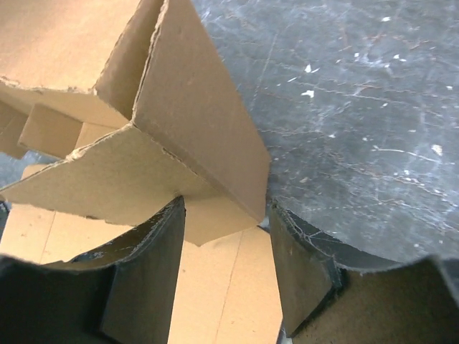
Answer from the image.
If the image were mistakenly rotated a full 360 degrees, which side of centre would the box @ x=117, y=87 land on, right or left?
left

In a per-half count of items, which half's total, left or right, does the box @ x=117, y=87 not add to?
right

